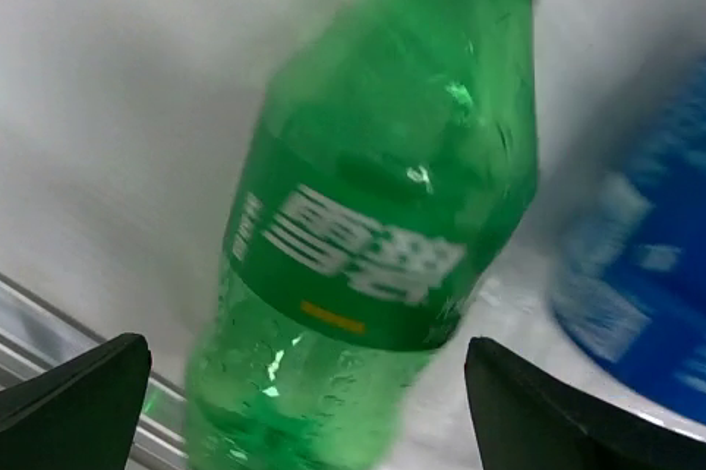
[request] How far across, left or right, is the green bottle at x=366, y=235 from the jaws, in centimetres? Digits only. Count left as positive.
[reply] -1.3
